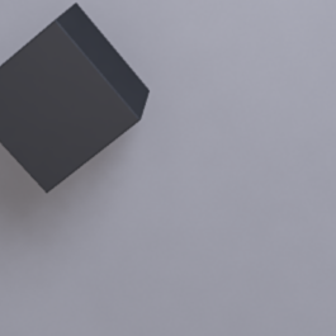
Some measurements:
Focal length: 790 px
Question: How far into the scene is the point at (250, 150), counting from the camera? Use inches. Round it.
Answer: about 7 inches

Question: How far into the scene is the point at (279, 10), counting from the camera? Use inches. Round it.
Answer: about 7 inches

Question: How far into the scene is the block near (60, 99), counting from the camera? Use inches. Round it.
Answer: about 6 inches

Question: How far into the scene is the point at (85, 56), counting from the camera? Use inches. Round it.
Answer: about 6 inches

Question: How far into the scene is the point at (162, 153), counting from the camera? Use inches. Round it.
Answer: about 7 inches

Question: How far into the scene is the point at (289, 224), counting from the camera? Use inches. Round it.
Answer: about 8 inches

